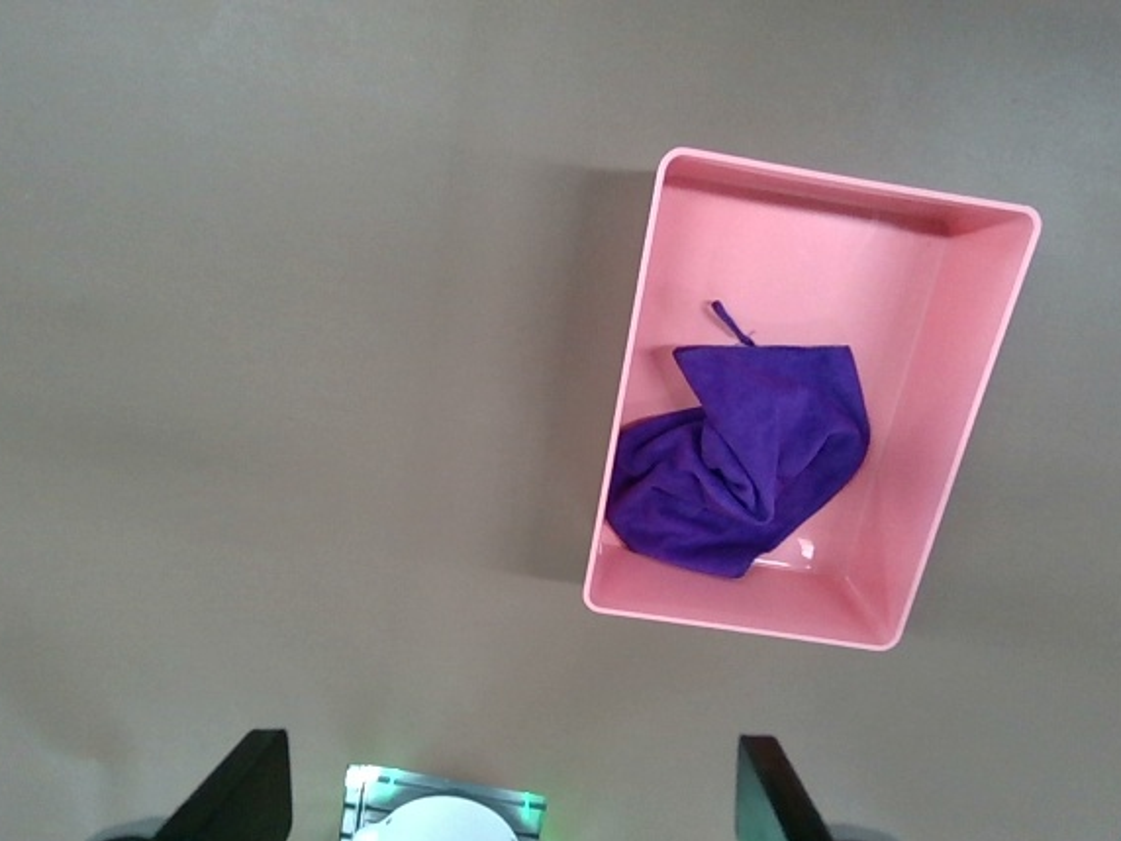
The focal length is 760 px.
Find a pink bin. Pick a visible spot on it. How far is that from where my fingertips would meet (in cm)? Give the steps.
Where the fingertips would meet: pixel (521, 749), depth ≈ 16.4 cm
Pink bin: pixel (900, 273), depth ≈ 57.1 cm
Forward = object depth − fingertip depth = 57.1 − 16.4 = 40.7 cm
Right of the fingertips ≈ 26.0 cm
Down from the fingertips ≈ -21.1 cm
Total distance = √(forward² + right² + down²) = √(40.7² + 26.0² + (-21.1)²) = 52.7 cm
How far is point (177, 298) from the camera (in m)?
0.585
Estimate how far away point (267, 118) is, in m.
0.540
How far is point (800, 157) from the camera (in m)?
0.545
